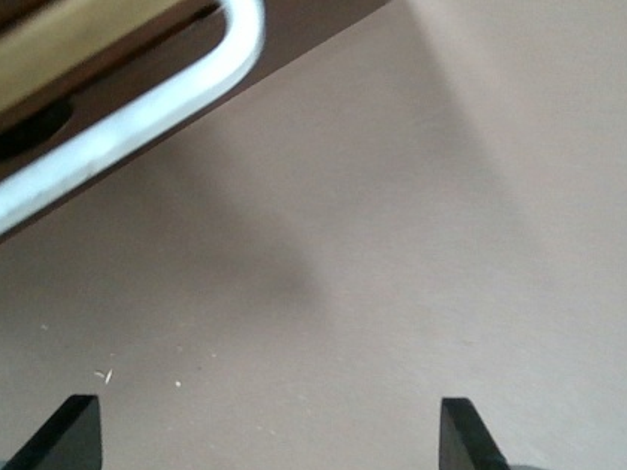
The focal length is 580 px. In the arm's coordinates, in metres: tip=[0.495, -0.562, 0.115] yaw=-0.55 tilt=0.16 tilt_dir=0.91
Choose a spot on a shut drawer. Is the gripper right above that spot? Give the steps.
Shut drawer: at (48, 54)
Spot straight below the gripper: (282, 350)
Offset right in the image ≈ -0.051 m
Offset up in the image ≈ 0.100 m
Image right, in the arm's axes = (cos(yaw), sin(yaw)) = (cos(-0.55), sin(-0.55)) = (0.853, -0.523)
Image up, in the arm's axes = (-sin(yaw), cos(yaw)) = (0.523, 0.853)
Move = offset right × image right + offset up × image up = -0.051 × (0.853, -0.523) + 0.100 × (0.523, 0.853) = (0.009, 0.112) m
Goal = tip + move = (0.495, -0.562) + (0.009, 0.112) = (0.504, -0.450) m
Length of the move = √(0.009² + 0.112²) = 0.112 m
Lined up (within 0.02 m)? 0.112 ≥ 0.02, so no
